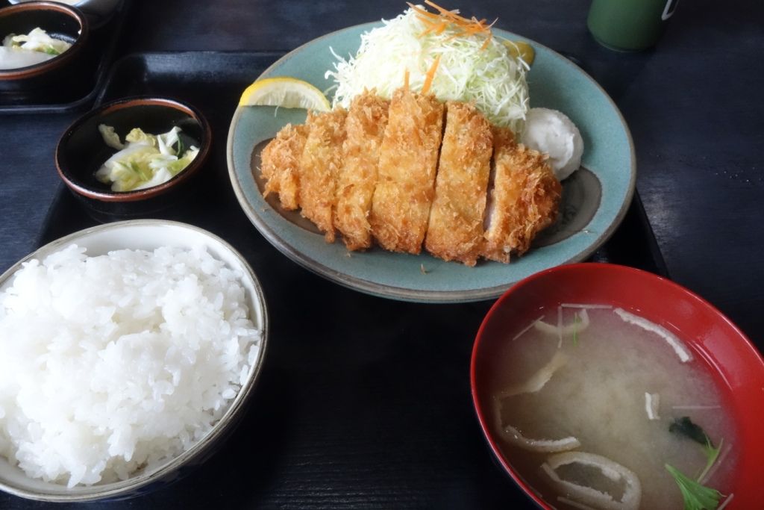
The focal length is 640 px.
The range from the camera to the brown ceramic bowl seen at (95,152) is 0.423 metres.
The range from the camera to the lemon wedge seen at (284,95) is 0.437 metres.
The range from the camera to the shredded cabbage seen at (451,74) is 0.419 metres.
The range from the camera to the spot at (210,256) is 0.337 metres.
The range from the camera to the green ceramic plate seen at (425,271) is 0.368 metres.
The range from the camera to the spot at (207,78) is 0.500 metres.
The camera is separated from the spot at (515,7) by 0.587 metres.
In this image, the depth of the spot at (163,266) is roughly 0.334 metres.
